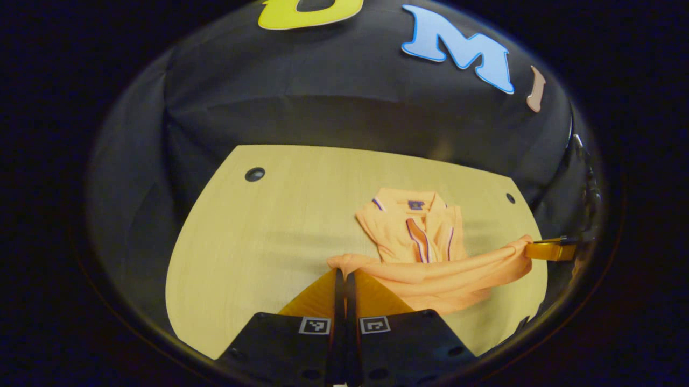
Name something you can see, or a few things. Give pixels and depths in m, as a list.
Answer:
- orange collared polo shirt [417, 236]: 0.326 m

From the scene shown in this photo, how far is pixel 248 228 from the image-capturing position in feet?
1.102

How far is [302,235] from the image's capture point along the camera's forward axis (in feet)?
1.114

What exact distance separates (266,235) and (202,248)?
0.593ft

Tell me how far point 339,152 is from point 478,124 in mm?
516

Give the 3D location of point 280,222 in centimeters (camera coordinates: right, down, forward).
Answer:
(-14.2, 6.5, 35.6)

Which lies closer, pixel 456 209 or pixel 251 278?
pixel 251 278

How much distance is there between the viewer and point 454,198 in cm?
42.9

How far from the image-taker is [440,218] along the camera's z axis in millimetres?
363

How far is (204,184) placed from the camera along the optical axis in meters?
0.724

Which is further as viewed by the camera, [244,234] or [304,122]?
[304,122]

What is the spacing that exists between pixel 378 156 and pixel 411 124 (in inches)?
6.50

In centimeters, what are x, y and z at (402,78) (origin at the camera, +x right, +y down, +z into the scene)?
(17.0, -39.3, 37.2)

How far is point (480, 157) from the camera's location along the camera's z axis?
490 millimetres

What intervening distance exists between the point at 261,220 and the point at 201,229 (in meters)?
0.180

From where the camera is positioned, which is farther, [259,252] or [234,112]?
[234,112]

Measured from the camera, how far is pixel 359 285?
0.371 ft

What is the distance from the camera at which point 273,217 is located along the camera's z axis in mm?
362
